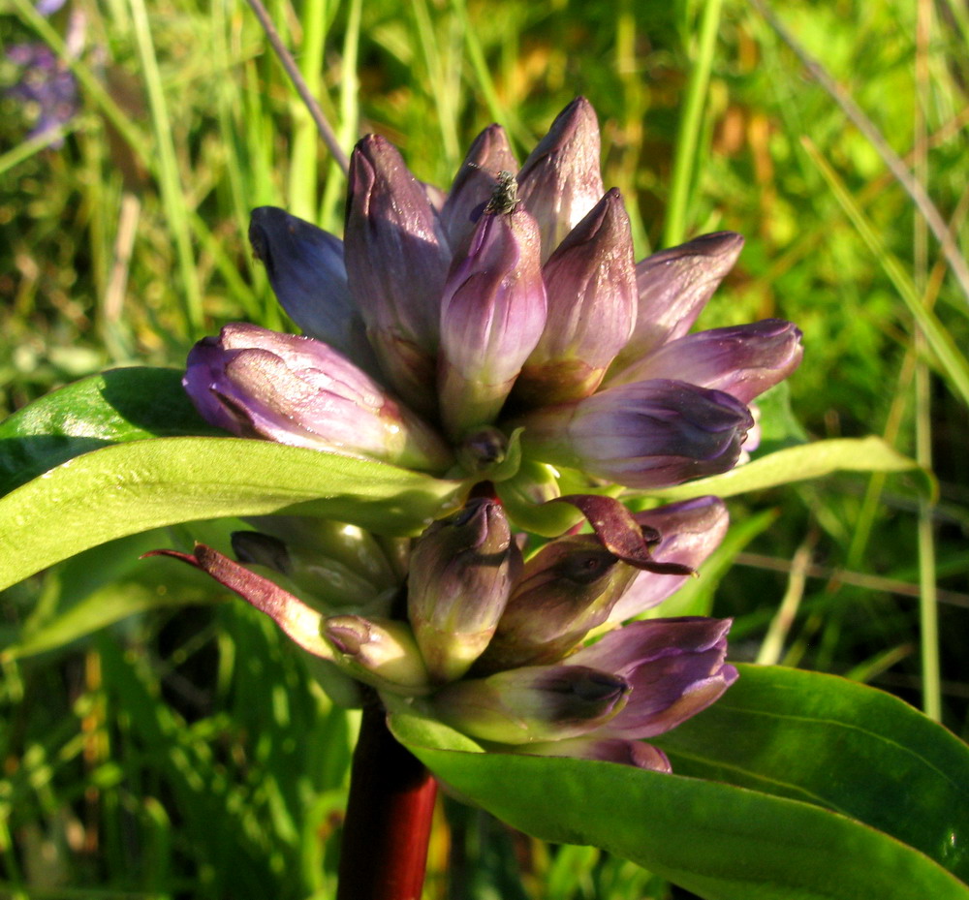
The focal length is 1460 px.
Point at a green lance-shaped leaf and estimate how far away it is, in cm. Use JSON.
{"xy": [801, 469], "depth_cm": 14.2}
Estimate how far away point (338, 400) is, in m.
0.12
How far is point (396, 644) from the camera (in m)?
0.12
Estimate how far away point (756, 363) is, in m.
0.12
